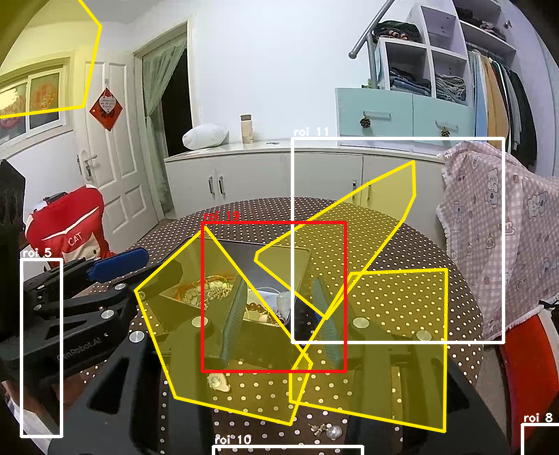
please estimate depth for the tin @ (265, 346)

0.137 m

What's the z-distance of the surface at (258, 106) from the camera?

1.294 m

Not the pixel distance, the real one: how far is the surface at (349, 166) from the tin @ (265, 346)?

0.882 m

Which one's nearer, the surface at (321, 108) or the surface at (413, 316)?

the surface at (413, 316)

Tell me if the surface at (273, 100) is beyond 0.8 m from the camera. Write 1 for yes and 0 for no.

1

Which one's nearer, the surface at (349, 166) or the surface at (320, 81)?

the surface at (349, 166)

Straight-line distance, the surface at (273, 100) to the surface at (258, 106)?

0.113 m

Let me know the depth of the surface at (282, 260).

0.209 m

